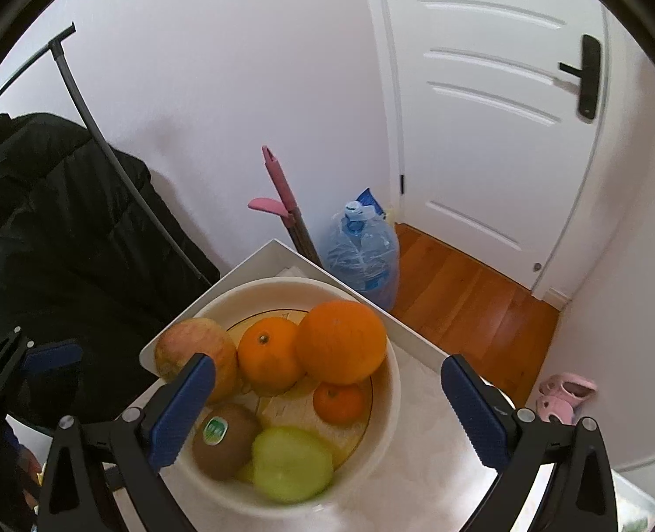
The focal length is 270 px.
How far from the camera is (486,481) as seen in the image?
0.120 m

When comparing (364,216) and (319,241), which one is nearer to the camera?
(364,216)

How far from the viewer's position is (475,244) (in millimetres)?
1084

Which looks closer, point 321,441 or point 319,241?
point 321,441

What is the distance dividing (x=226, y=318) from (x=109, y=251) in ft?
0.992

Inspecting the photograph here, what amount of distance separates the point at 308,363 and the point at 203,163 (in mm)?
604

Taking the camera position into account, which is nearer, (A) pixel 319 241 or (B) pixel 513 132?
(B) pixel 513 132

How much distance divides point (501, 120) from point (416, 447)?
930 mm

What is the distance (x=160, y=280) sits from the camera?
1.466ft

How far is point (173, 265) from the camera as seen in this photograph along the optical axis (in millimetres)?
464

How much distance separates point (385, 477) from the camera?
0.143m

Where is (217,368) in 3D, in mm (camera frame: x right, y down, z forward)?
(-76, 69, 164)

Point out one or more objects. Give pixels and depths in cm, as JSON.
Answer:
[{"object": "bowl", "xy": [389, 424], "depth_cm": 14.5}]

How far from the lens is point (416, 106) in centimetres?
85.1

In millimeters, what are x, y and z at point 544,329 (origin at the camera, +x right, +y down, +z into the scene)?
(917, 253, 834)

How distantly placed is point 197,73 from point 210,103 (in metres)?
0.090

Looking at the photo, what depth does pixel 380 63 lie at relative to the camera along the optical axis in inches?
31.06

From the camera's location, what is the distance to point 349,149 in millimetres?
924
